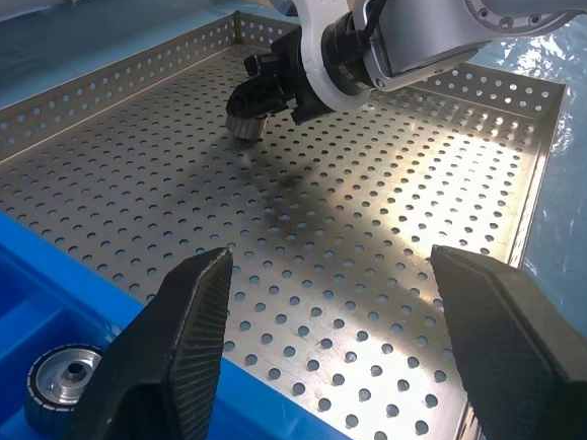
1. In terms of distance from the camera, by what margin does pixel (80, 209) exceed pixel (357, 32)?
about 5.5 centimeters
2. What distance is there between pixel (357, 32) and pixel (404, 319)?
about 17.5 centimeters
3. Depth estimate for pixel (298, 223), please.
about 29.0 centimeters
4. How far apart, point to point, are pixel (477, 191) and pixel (463, 305)?
about 26.1 centimeters
5. Please report the distance between the lens and pixel (477, 191).
about 32.1 centimeters
